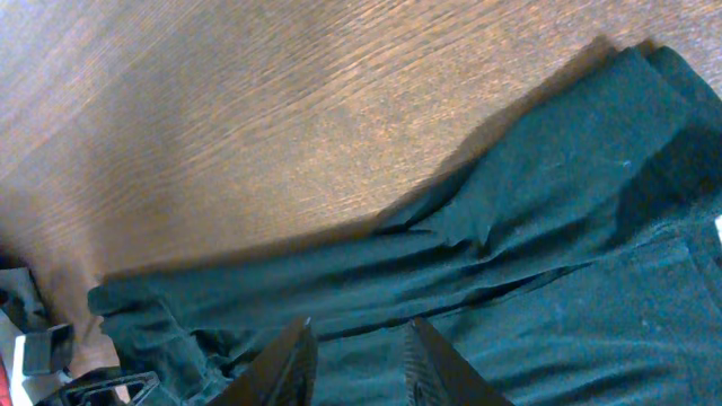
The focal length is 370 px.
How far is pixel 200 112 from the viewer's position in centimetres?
29.2

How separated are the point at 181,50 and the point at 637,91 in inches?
11.78

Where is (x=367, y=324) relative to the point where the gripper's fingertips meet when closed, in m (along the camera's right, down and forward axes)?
(0.007, 0.056, 0.178)

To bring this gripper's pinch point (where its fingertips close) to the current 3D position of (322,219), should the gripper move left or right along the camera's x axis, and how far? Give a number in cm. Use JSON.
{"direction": "left", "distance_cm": 2.6}

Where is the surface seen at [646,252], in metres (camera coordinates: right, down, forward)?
(0.151, 0.026, 0.189)

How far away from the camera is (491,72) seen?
0.649 feet

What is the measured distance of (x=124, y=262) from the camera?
394mm

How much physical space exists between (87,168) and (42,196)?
11.2cm

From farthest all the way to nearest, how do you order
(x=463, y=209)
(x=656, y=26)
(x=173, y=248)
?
1. (x=173, y=248)
2. (x=463, y=209)
3. (x=656, y=26)

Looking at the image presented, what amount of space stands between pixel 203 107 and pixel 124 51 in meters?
0.095

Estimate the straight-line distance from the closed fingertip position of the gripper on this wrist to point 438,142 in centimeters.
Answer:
15.1

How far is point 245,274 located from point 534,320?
22.6 centimetres

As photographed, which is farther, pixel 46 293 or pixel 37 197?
pixel 46 293

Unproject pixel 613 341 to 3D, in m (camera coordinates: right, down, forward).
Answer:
(0.147, 0.080, 0.208)

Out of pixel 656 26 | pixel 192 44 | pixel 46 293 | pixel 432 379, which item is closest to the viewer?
pixel 432 379

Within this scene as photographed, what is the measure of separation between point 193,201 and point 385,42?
0.215 metres

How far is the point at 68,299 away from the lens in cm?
47.3

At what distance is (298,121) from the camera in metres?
0.256

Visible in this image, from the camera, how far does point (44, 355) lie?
0.361m

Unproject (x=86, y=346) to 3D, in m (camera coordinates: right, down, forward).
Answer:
(-0.365, 0.195, 0.487)

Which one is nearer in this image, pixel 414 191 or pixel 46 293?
pixel 414 191

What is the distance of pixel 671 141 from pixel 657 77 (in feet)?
0.103

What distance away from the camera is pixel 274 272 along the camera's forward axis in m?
0.300

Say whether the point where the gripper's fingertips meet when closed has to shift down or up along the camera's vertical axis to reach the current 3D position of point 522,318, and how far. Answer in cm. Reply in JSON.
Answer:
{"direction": "down", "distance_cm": 3.8}

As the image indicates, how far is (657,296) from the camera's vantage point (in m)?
0.193

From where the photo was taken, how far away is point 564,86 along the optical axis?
185 mm

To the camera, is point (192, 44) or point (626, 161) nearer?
point (626, 161)
